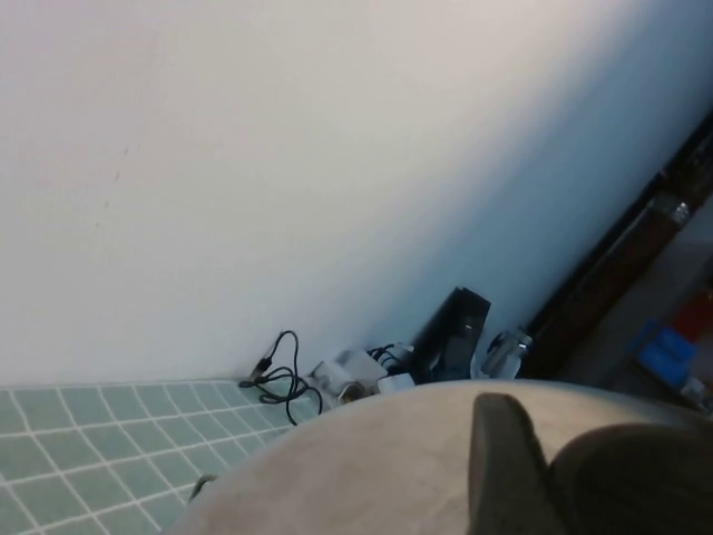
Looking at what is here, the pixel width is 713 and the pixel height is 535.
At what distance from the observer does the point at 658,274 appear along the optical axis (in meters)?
1.59

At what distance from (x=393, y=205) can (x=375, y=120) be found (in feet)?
0.46

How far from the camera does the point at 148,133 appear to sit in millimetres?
396

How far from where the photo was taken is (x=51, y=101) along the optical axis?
34.0 cm

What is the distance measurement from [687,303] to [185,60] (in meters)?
1.52

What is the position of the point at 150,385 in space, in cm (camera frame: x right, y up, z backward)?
(-17.2, -9.3, -57.8)

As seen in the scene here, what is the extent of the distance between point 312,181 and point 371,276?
9.32 inches

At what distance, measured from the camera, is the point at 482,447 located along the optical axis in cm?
9.2

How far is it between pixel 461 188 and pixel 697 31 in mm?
561

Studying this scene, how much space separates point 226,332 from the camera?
611 mm

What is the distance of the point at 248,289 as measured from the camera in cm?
59.0

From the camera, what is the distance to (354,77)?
1.651 ft

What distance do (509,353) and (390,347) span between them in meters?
0.52

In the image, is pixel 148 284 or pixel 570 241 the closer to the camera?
pixel 148 284

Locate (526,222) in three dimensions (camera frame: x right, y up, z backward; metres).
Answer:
(0.274, 0.086, -1.062)

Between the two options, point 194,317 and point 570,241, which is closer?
point 194,317

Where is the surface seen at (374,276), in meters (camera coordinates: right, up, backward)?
(0.026, 0.000, -0.774)

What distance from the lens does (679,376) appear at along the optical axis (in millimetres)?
1599

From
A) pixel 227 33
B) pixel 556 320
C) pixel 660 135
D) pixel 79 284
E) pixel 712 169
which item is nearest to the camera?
pixel 227 33

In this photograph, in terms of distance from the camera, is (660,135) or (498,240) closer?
(498,240)

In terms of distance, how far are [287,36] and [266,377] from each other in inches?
15.73

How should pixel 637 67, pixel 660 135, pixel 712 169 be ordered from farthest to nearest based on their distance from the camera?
pixel 712 169, pixel 660 135, pixel 637 67

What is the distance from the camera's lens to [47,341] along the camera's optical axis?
0.45m
